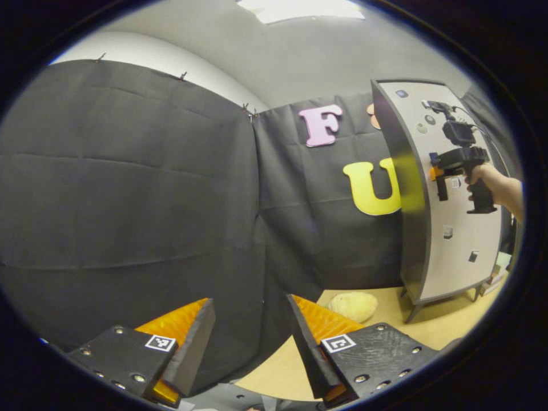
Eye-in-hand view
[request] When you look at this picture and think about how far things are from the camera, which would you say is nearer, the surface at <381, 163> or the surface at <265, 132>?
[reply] the surface at <381, 163>
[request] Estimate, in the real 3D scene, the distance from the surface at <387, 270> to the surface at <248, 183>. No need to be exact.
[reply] 39 in
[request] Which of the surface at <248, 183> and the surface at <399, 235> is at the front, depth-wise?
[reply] the surface at <399, 235>
